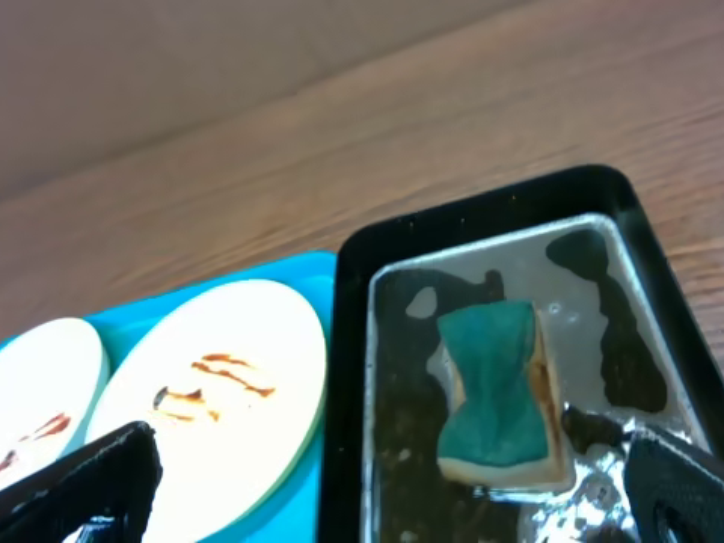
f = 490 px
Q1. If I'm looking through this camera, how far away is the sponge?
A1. 24.5 cm, roughly.

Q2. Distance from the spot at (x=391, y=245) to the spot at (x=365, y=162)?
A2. Best guess: 14.7 cm.

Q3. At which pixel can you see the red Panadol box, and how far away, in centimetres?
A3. I don't see a red Panadol box.

